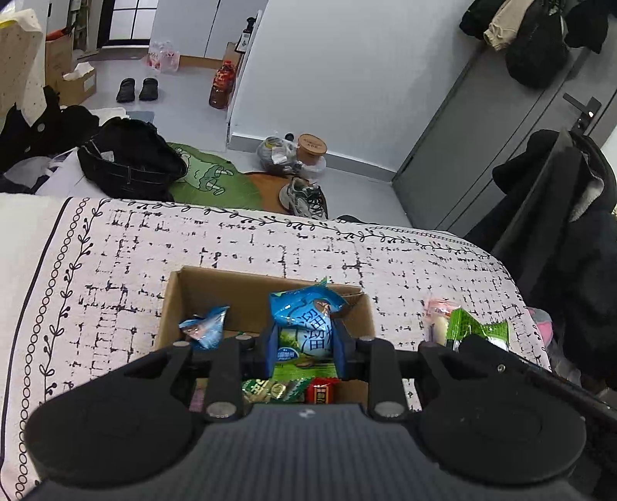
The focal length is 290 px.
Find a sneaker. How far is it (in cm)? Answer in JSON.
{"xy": [300, 197], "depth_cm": 101.1}
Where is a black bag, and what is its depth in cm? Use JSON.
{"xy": [127, 159], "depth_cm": 72.2}
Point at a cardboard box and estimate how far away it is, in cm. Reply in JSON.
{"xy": [193, 291], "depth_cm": 21.4}
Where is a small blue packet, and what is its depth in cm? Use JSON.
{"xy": [206, 331], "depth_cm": 22.4}
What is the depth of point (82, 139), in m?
0.71
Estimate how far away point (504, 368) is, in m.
0.11
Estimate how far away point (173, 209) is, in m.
0.33
